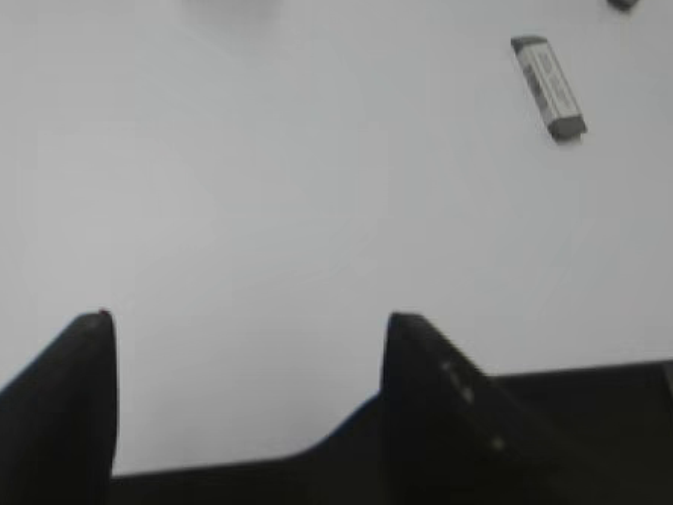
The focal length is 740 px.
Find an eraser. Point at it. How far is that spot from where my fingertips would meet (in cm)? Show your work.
Where the fingertips would meet: at (249, 386), depth ~ 12.0 cm
Eraser: at (537, 58), depth ~ 40.3 cm
Ahead = object depth - fingertip depth = 40.3 - 12.0 = 28.3 cm
Right of the fingertips ~ 16.1 cm
Down from the fingertips ~ -9.3 cm
Total distance = sqrt(ahead**2 + right**2 + down**2) = sqrt(28.3**2 + 16.1**2 + (-9.3)**2) = 33.9 cm
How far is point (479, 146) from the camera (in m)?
0.388
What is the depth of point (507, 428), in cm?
8.3
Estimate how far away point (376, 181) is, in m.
0.374
